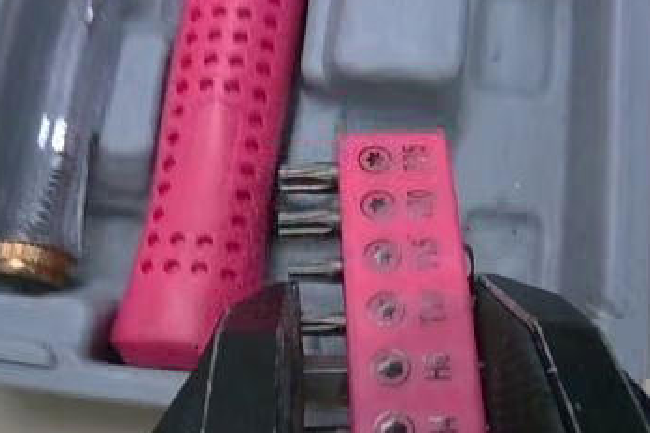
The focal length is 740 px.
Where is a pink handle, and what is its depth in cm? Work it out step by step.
Pixel: (204, 243)
Opposite edges: (166, 95), (283, 120)
Size in the image = sqrt((283 - 166)**2 + (120 - 95)**2) = 120 px
Physical size ~ 2.0 cm
Depth = focal length * physical size / size in the image = 740 * 2.0 / 120 = 12.3 cm
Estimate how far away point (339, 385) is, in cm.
9.9
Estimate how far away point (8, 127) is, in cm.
13.2
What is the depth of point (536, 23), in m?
0.140
